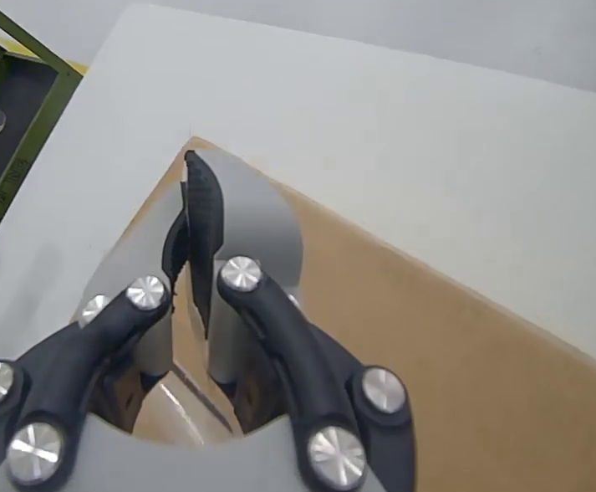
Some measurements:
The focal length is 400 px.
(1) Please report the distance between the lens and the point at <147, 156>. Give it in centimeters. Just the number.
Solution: 46.9
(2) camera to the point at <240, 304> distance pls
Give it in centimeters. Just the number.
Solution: 8.3
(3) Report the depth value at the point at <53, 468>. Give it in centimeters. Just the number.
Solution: 5.1
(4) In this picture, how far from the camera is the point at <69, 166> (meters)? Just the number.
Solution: 0.507
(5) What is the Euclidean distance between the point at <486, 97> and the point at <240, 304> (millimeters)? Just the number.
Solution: 359
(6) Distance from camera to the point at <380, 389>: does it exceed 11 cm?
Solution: No.
